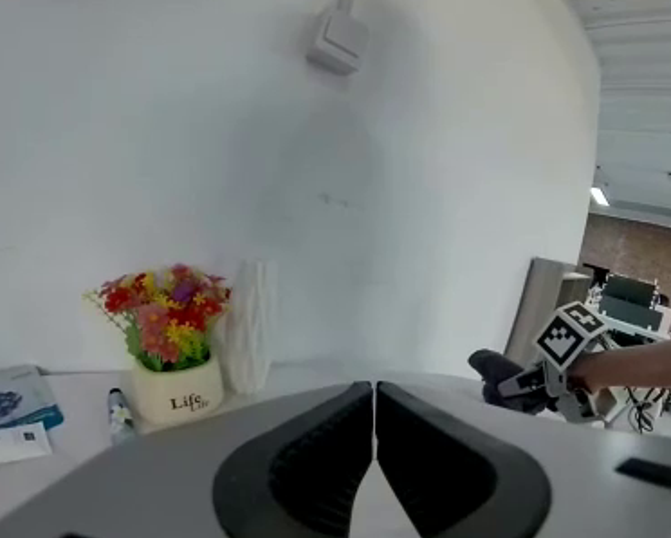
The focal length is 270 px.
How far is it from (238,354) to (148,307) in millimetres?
151

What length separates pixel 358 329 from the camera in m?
0.578

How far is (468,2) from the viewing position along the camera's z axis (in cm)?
47.8

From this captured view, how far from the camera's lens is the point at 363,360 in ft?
1.962

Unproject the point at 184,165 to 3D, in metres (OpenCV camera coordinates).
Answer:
(-0.214, -0.141, 0.347)

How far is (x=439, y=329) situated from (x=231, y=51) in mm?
782

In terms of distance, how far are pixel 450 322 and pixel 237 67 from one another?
78.1cm

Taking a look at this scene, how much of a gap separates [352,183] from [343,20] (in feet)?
0.919

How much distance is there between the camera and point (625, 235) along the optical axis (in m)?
3.619

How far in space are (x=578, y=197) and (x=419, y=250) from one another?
136.6cm

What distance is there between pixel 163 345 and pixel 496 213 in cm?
86.6

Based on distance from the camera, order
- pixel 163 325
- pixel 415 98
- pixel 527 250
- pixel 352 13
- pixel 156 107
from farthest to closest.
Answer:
pixel 527 250 → pixel 415 98 → pixel 352 13 → pixel 156 107 → pixel 163 325

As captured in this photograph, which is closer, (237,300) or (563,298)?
(237,300)

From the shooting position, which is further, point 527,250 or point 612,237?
point 612,237

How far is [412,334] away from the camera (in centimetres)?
67.6

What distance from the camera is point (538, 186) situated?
860 millimetres

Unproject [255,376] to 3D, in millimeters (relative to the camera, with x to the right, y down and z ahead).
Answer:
(-123, 162, 400)

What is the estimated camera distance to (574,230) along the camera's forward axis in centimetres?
124.0

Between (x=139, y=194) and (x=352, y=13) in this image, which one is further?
(x=352, y=13)

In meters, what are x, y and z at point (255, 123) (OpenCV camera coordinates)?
(-0.125, -0.215, 0.374)

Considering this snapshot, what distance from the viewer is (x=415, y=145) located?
20.68 inches

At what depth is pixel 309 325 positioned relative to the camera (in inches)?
20.36

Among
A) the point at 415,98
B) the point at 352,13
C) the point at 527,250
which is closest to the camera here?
the point at 352,13
